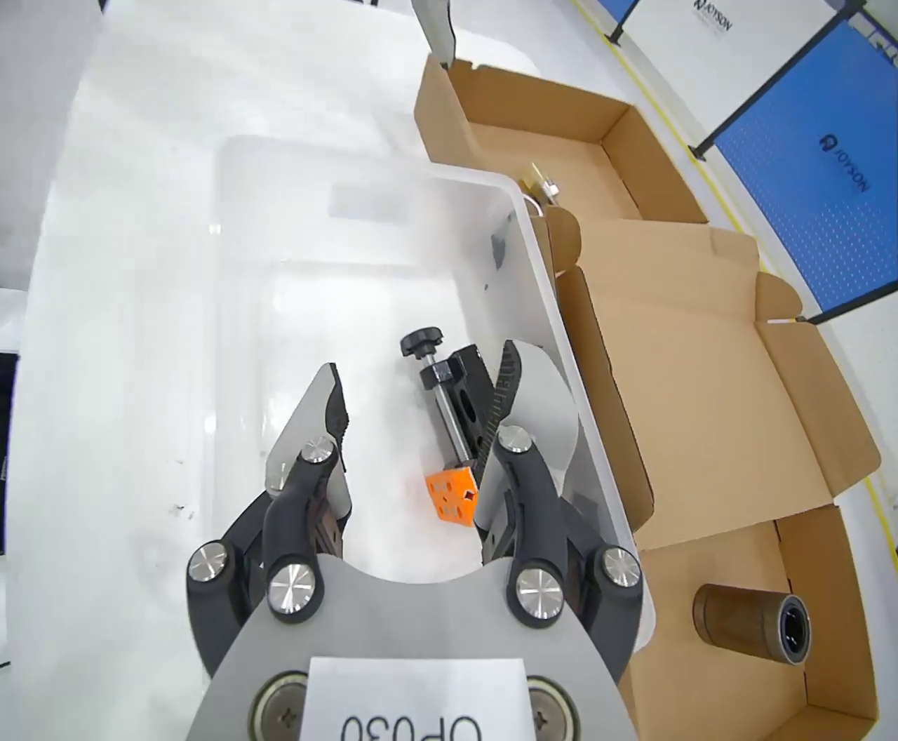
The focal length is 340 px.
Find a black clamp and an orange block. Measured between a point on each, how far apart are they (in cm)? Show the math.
Black clamp: pixel (466, 394), depth ≈ 23.6 cm
Orange block: pixel (452, 496), depth ≈ 21.3 cm
Offset across the image ≈ 6.3 cm
Depth offset = 23.6 − 21.3 = 2.3 cm
Total distance = √(offset across the image² + depth offset²) = √(6.3² + 2.3²) = 6.7 cm
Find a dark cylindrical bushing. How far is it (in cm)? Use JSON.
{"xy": [751, 620], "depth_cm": 23.5}
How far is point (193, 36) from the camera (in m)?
0.341
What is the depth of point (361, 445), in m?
0.241
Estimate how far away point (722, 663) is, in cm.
25.9
